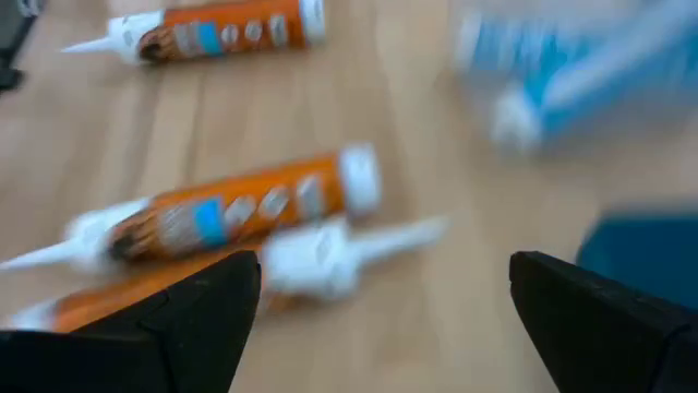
closer one (pixel <467, 370>, pixel <214, 157>) - pixel <467, 370>
pixel <373, 67> z distance from camera - 357 millimetres
point-to-point distance pixel <396, 98>–pixel <494, 124> - 92 millimetres
pixel <396, 98> z-depth - 335 millimetres
distance to pixel <479, 81> minus distance to pixel <650, 161> - 54 millimetres
depth of pixel <494, 124> - 311 millimetres
point-to-point distance pixel <479, 81>–pixel <214, 157> - 259 millimetres
